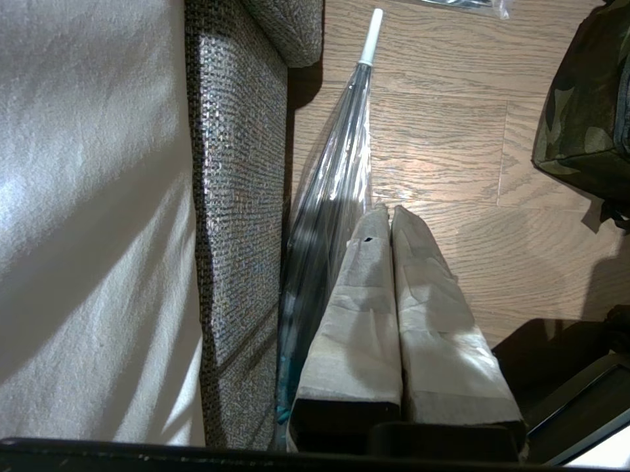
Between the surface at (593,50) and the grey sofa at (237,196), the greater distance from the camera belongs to the surface at (593,50).
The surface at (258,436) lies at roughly 36.4 centimeters from the camera.
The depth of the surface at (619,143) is 36.6 centimeters.
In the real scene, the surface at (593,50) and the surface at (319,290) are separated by 39.9 centimeters, point to point.
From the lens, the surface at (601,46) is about 41.3 centimeters away.
